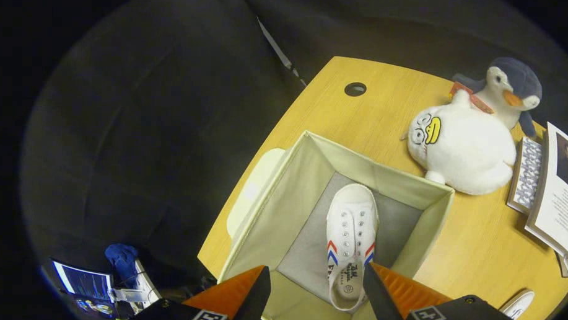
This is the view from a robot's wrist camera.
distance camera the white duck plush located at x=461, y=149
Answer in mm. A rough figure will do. 209 mm.
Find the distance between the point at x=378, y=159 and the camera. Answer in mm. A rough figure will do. 374 mm.
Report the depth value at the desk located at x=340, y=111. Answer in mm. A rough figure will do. 480 mm.
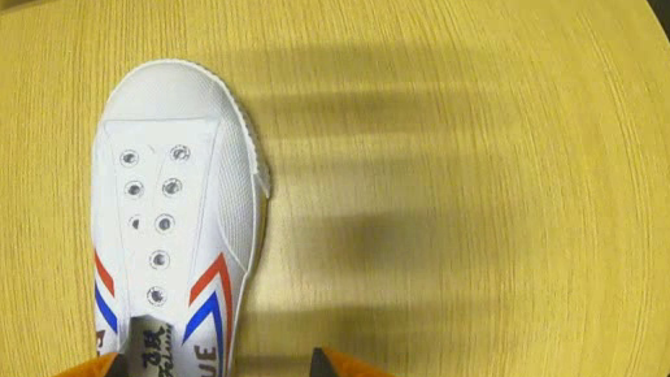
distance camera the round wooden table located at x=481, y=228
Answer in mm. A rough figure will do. 228 mm.
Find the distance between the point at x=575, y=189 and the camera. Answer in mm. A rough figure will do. 234 mm.
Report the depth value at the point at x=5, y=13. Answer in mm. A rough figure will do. 240 mm.
